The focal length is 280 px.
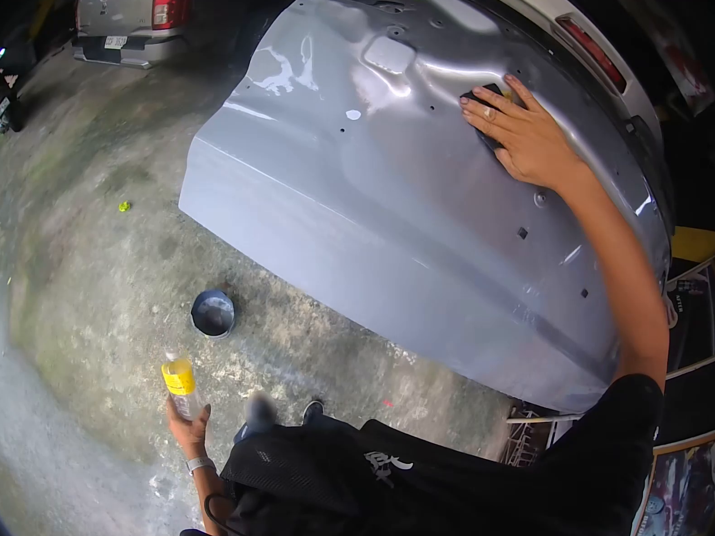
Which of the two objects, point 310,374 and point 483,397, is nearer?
point 310,374

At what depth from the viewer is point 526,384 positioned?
0.47 metres

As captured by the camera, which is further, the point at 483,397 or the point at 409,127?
the point at 483,397

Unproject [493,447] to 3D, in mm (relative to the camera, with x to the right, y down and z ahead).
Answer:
(1075, 1394, 1680)

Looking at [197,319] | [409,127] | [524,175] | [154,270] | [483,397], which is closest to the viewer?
[524,175]

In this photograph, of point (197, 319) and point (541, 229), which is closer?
point (541, 229)

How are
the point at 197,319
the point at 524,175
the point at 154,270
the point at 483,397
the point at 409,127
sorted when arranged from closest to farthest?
the point at 524,175
the point at 409,127
the point at 197,319
the point at 154,270
the point at 483,397

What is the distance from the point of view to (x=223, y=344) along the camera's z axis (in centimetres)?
132.8

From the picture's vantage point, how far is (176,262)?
1.38m

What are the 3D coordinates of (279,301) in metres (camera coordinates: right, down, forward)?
(-0.443, 0.185, 1.535)

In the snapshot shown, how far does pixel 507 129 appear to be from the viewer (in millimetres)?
295

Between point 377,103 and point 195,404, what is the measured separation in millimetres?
669

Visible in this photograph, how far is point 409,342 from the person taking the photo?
45.0 cm

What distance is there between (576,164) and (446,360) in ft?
1.25

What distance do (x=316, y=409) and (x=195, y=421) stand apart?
97.6 cm

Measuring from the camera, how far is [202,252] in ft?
4.82

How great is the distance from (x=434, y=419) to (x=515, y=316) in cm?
153.0

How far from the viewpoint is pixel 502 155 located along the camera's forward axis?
0.32 meters

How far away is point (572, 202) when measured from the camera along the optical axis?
0.25 metres

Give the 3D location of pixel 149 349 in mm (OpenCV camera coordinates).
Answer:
(-1115, 419, 1144)

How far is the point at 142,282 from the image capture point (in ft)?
4.11

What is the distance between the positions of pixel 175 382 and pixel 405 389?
1441 millimetres

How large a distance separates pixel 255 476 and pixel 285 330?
4.246 ft
